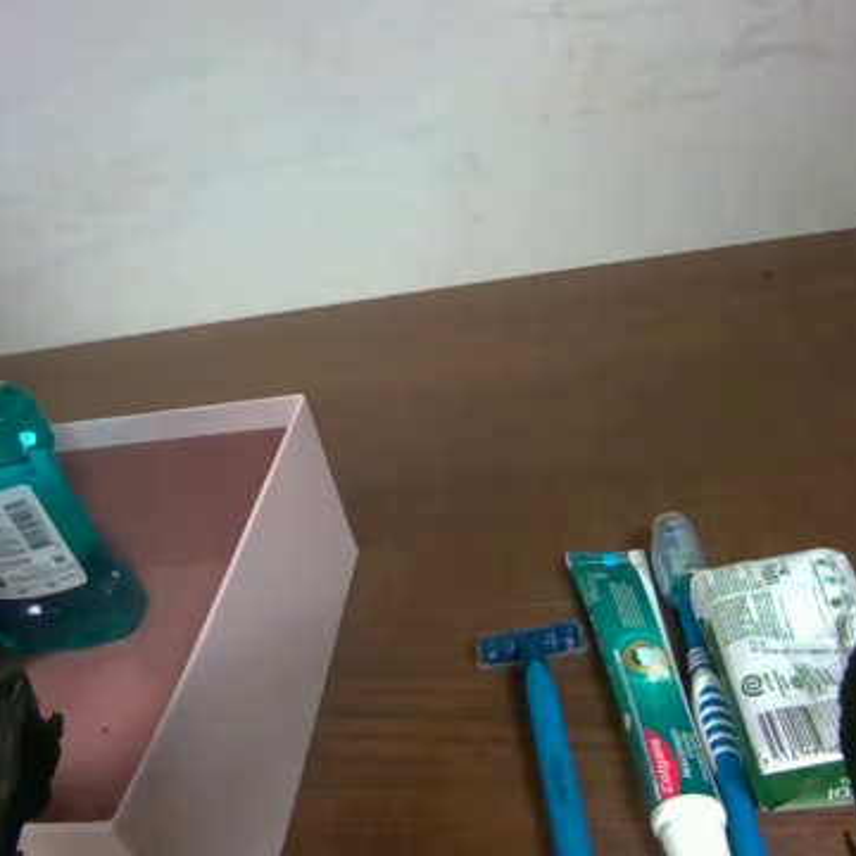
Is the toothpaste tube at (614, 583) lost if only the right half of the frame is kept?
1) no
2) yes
1) no
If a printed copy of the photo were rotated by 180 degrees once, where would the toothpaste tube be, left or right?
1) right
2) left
2) left
